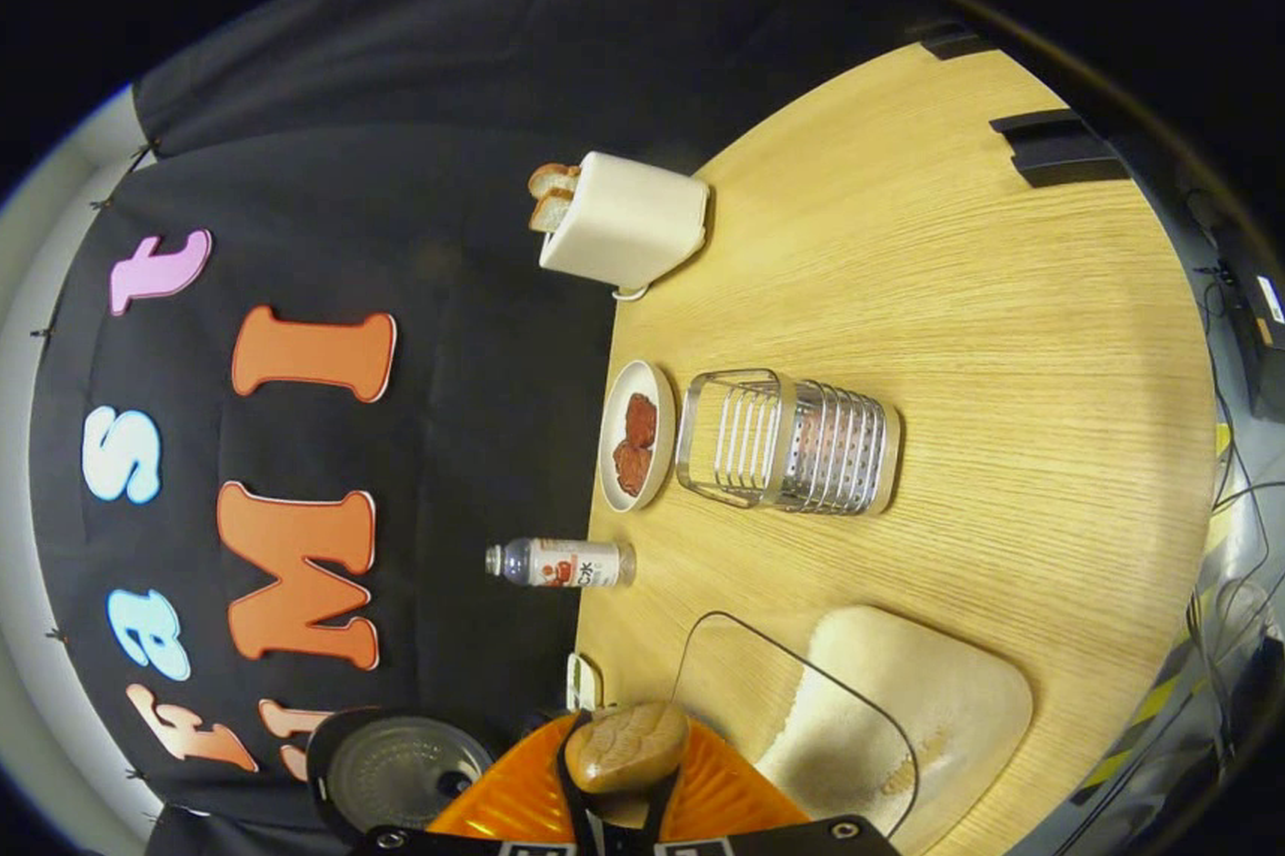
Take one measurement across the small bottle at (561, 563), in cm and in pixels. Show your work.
True size ≈ 18.5 cm
Opposite edges: (487, 560), (633, 567)
Size in the image = sqrt((633 - 487)^2 + (567 - 560)^2) = 146 px
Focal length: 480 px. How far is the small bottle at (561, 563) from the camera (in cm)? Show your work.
Depth = focal length * true size / size in the image = 480 * 18.5 / 146 = 60.8 cm
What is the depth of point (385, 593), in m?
0.77
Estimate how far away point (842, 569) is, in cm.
28.8
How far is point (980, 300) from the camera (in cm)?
17.6
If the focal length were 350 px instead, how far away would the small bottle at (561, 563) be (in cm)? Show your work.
Depth = focal length * true size / size in the image = 350 * 18.5 / 146 = 44.3 cm
